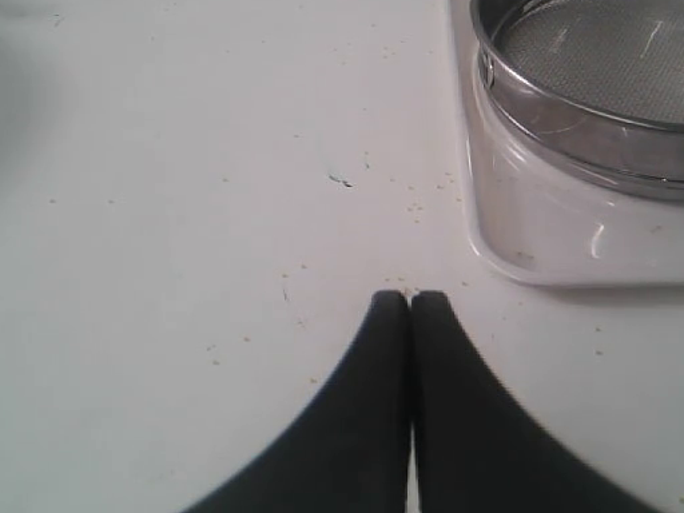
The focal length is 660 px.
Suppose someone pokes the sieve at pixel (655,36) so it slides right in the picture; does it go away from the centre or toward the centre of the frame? away from the centre
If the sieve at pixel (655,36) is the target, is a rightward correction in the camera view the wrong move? no
